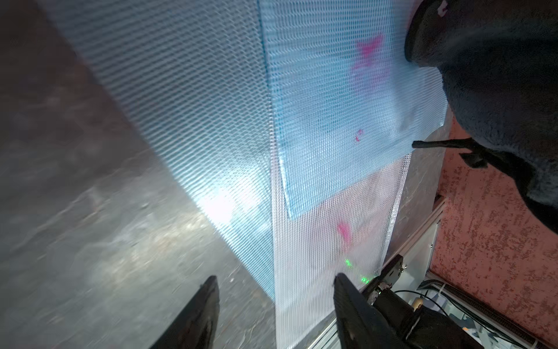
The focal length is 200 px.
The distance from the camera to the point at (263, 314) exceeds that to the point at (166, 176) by 0.097 metres.
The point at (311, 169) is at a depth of 0.197 metres.
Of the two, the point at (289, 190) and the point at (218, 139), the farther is the point at (289, 190).
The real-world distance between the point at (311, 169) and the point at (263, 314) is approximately 0.165 metres.
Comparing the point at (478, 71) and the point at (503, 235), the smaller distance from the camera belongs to the point at (478, 71).
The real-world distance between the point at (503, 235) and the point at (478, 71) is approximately 0.477 metres.
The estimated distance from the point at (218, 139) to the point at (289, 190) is 0.083 metres.
